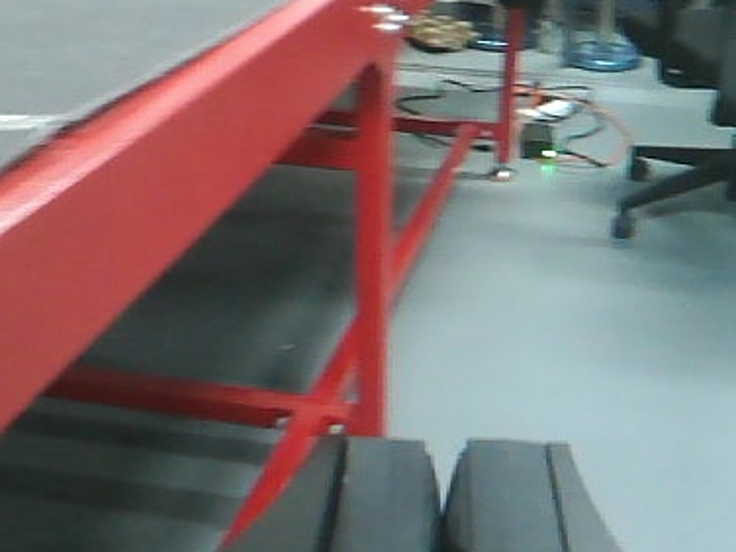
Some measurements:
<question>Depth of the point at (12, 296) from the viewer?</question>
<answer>Close to 0.48 metres.</answer>
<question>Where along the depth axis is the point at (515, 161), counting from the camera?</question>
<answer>Somewhere near 2.66 metres.</answer>
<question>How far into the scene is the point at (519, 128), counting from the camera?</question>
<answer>Estimated at 2.82 metres.</answer>
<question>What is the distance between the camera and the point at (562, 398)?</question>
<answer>Looks like 1.65 metres.</answer>
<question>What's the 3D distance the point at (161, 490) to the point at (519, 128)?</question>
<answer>They're about 1.72 metres apart.</answer>
